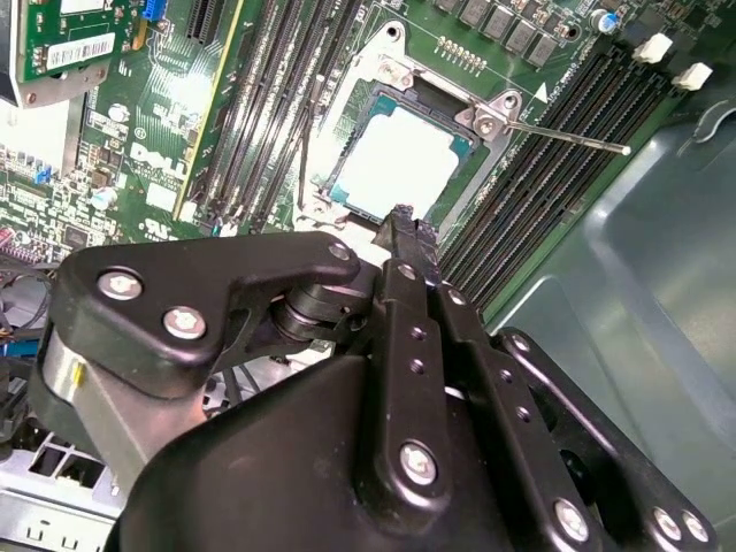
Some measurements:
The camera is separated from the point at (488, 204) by twenty-one centimetres.
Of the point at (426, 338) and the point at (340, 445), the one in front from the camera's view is the point at (340, 445).
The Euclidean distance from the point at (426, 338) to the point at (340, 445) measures three centimetres.
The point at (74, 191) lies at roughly twenty-two centimetres from the camera.
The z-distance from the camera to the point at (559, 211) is twenty-one centimetres.
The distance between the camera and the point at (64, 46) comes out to thirteen centimetres.
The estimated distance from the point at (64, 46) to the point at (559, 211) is twenty centimetres.
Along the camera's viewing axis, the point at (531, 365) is eleven centimetres out.
